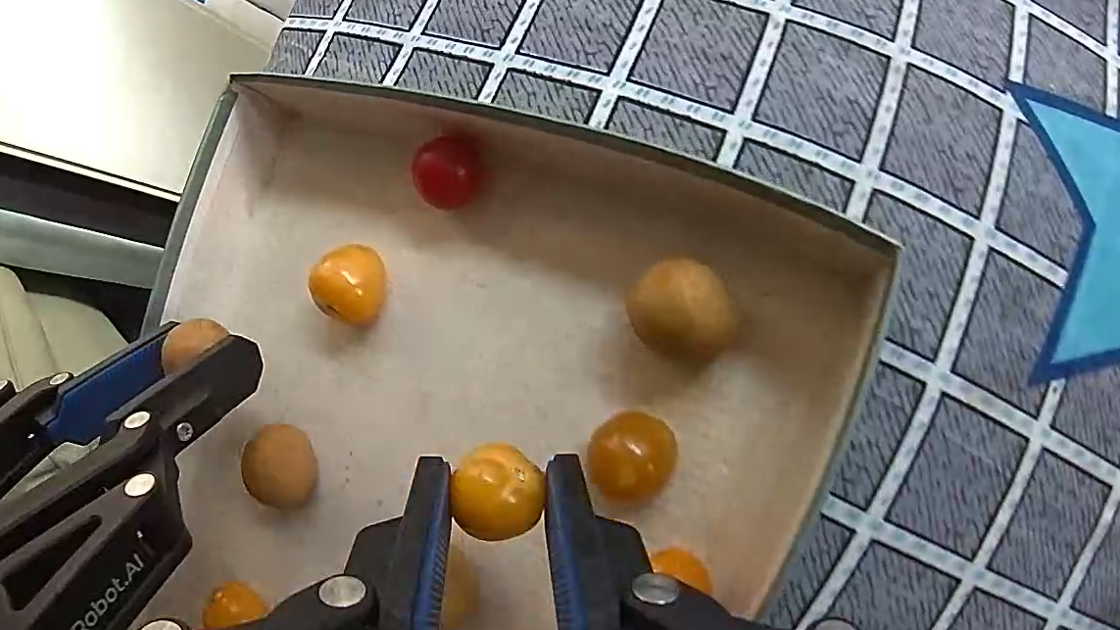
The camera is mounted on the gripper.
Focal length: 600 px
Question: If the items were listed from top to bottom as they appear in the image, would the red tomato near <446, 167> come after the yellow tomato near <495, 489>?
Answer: no

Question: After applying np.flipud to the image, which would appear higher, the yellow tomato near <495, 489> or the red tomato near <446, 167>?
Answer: the yellow tomato

